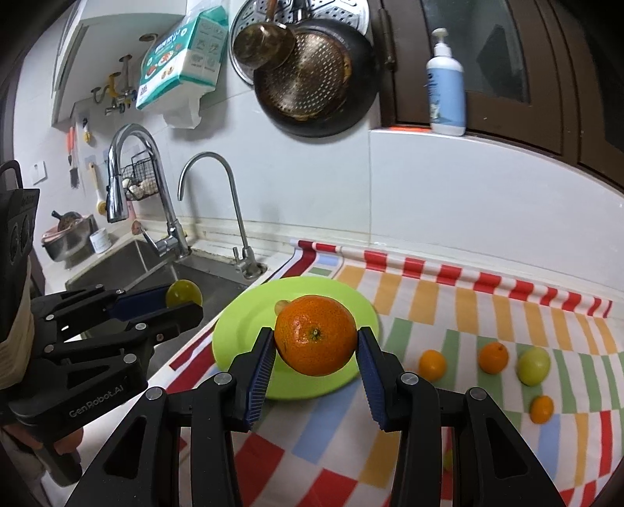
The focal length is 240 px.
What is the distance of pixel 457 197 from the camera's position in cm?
31.9

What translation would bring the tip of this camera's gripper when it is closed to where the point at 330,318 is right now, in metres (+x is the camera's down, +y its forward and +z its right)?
(-0.014, -0.021, 0.006)

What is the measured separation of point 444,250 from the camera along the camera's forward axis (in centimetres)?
37.2

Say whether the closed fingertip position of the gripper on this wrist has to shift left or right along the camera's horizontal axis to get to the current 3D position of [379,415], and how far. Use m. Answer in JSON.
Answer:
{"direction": "right", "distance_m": 0.021}

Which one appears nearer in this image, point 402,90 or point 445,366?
point 445,366

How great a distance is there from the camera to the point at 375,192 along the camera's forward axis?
0.38m

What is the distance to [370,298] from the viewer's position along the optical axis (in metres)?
0.37

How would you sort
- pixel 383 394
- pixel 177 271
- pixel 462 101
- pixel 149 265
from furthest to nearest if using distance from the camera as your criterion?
pixel 149 265 → pixel 177 271 → pixel 462 101 → pixel 383 394

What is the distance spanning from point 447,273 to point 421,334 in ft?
0.43

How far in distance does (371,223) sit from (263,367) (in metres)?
0.37

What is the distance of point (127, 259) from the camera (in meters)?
0.66

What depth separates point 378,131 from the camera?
325 millimetres

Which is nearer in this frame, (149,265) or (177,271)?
(177,271)

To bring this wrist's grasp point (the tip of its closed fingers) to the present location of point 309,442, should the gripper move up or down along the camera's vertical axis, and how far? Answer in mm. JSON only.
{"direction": "down", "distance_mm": 131}

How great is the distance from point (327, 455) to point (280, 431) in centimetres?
5.3

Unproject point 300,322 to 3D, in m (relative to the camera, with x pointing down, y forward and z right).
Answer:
(0.024, 0.107, -0.007)

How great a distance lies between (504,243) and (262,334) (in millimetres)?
403

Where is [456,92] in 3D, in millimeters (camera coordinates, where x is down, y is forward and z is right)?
(-262, 238, 209)

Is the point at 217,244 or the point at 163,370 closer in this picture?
the point at 163,370

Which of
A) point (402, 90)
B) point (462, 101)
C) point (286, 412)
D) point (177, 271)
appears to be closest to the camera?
point (286, 412)

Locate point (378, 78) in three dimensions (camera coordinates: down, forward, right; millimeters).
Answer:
(-288, 271, 95)

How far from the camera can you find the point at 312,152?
1.290 ft

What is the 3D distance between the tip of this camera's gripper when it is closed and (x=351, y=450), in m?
0.15

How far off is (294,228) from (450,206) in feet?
1.02

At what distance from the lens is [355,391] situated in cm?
23.5

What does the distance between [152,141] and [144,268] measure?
362 mm

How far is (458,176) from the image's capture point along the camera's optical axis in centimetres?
30.2
